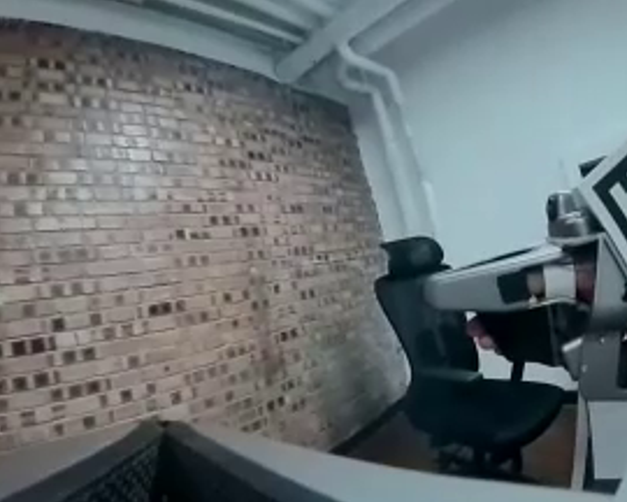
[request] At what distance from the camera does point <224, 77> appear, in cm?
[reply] 185.5 centimetres.
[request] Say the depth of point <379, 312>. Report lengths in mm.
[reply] Close to 2602 millimetres.
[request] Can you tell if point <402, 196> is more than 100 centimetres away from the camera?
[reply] yep
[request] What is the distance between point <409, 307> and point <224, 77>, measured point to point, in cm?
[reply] They're about 153.5 centimetres apart.
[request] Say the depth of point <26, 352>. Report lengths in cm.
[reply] It's about 83.0 centimetres away.
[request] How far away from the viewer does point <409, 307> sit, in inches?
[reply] Somewhere near 65.2 inches.
